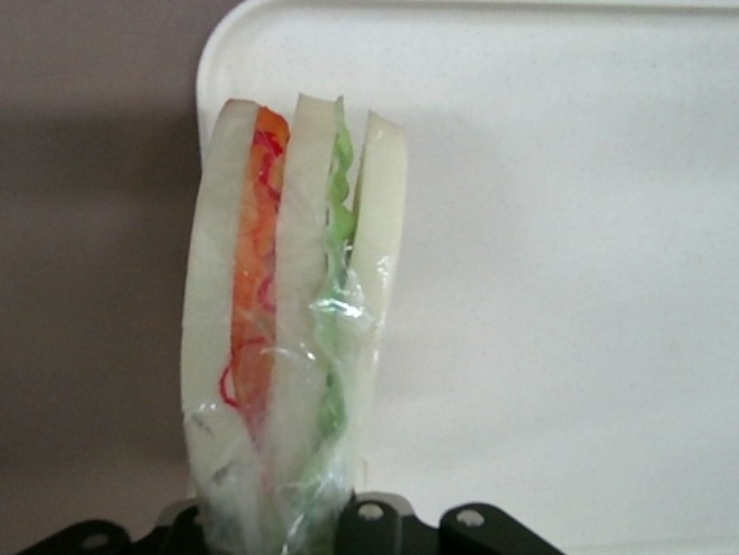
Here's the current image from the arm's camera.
Relative to the camera, the wrapped sandwich located at [291, 332] sits at a depth of 137 mm.
Along the camera's viewing axis, the point at [189, 152] is 223 mm out.
The point at [63, 490] is more remote from the camera than the point at [236, 490] by 144 mm.
The estimated depth of the point at [213, 372] from the camera is 132 mm.
The z-distance from the camera to the point at [733, 507] is 298 mm.
The z-distance from the camera to the point at [667, 483] is 289 mm.
